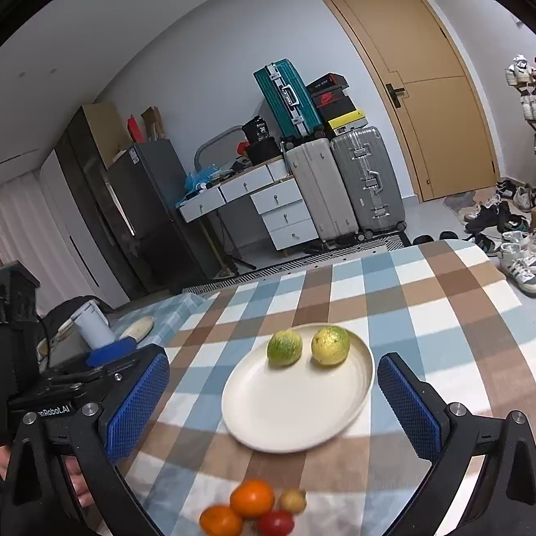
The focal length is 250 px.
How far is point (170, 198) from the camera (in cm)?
199.1
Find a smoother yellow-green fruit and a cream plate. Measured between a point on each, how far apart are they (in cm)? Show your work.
Smoother yellow-green fruit: at (331, 343), depth ≈ 29.1 cm
Cream plate: at (292, 408), depth ≈ 28.3 cm
Gap across the image ≈ 9.3 cm
Depth gap = 29.1 − 28.3 = 0.8 cm
Distance = √(gap across the image² + depth gap²) = √(9.3² + 0.8²) = 9.3 cm
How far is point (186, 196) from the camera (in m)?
1.96
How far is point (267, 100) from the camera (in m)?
1.40
